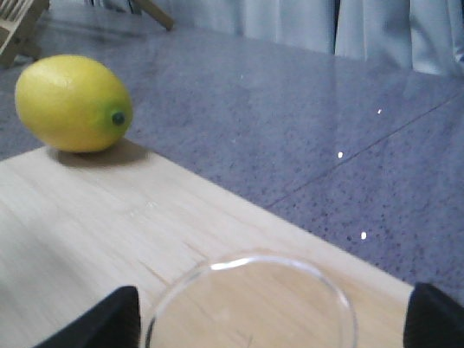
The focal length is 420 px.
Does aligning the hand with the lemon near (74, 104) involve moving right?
No.
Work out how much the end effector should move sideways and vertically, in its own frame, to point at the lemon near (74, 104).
Left 12.6 centimetres / up 3.2 centimetres.
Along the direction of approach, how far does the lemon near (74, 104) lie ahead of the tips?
Approximately 17.3 centimetres.
